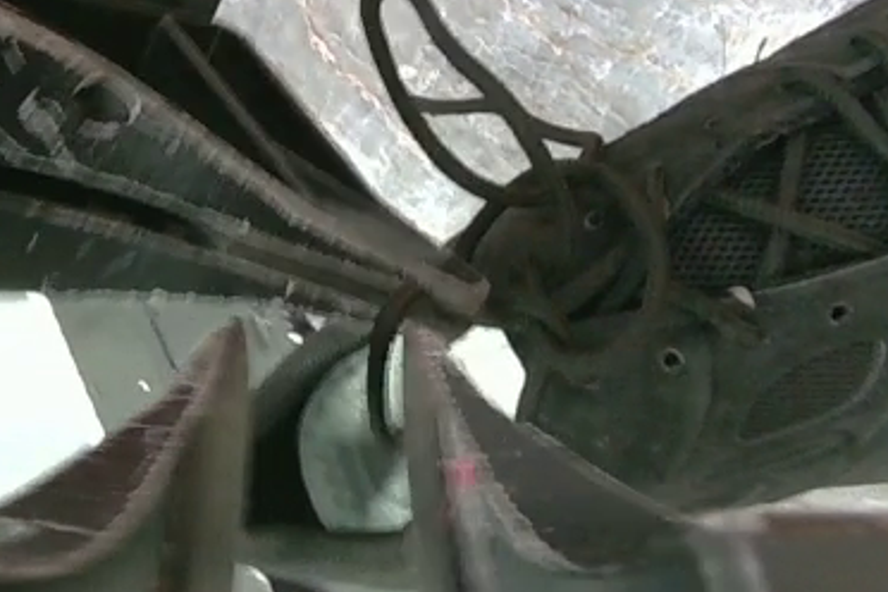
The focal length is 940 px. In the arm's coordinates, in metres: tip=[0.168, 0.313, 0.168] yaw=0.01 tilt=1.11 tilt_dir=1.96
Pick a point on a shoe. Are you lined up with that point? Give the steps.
Shoe: at (827, 275)
Where the gripper would land if it went straight down: (645, 338)
Offset right in the picture ≈ 0.063 m
Offset up in the picture ≈ 0.012 m
Picture right, in the arm's axes = (cos(yaw), sin(yaw)) = (cos(0.01), sin(0.01)) = (1.000, 0.010)
Picture up, in the arm's axes = (-sin(yaw), cos(yaw)) = (-0.010, 1.000)
Move = offset right * picture right + offset up * picture up = 0.063 * (1.000, 0.010) + 0.012 * (-0.010, 1.000) = (0.063, 0.013) m
Target = tip + move = (0.168, 0.313) + (0.063, 0.013) = (0.231, 0.326) m
Distance to move = sqrt(0.063^2 + 0.013^2) = 0.064 m
Lined up (within 0.02 m)? 0.064 >= 0.02, so no
